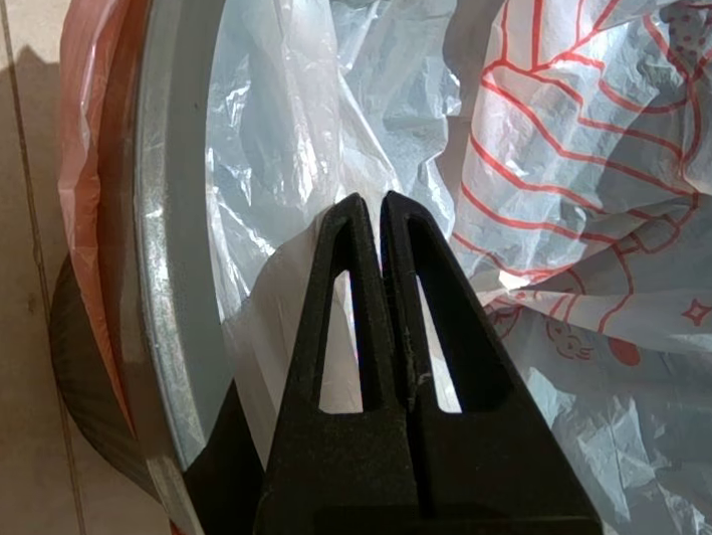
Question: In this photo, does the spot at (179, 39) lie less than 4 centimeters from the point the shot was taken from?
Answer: No.

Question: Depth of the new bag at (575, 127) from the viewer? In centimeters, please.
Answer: 22.3 centimeters.

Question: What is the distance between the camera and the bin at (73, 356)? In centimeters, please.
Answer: 30.9 centimeters.

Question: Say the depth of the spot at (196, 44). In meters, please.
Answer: 0.103 meters.

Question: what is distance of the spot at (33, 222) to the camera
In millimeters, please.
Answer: 345 millimeters.

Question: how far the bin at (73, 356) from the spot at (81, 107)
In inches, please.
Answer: 9.4 inches.

